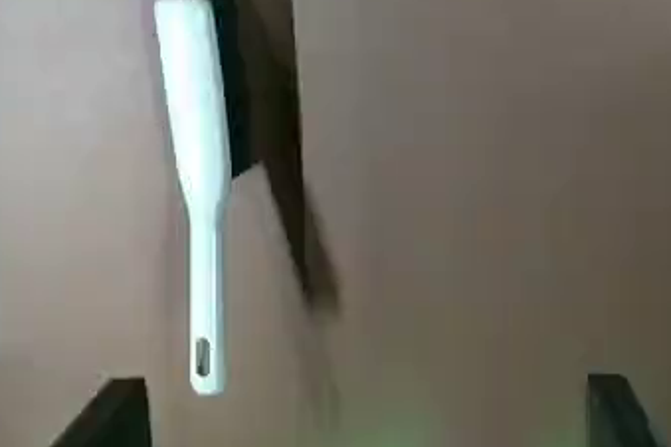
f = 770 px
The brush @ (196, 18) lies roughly 0.36m from the fingertips.
